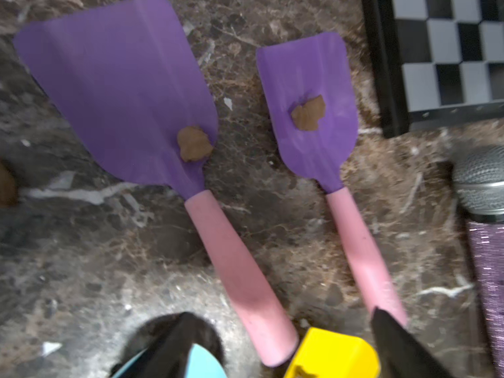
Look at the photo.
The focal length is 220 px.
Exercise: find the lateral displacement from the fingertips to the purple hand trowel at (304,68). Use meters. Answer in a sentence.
My estimate is 0.017 meters right.
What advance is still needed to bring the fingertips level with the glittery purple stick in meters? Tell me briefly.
About 0.089 meters.
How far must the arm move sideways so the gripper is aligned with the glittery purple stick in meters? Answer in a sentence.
That's 0.191 meters right.
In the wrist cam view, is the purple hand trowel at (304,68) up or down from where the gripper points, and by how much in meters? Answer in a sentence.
Shift 0.090 meters up to line up.
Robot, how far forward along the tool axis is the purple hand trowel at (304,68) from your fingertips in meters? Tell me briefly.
Around 0.114 meters to go.
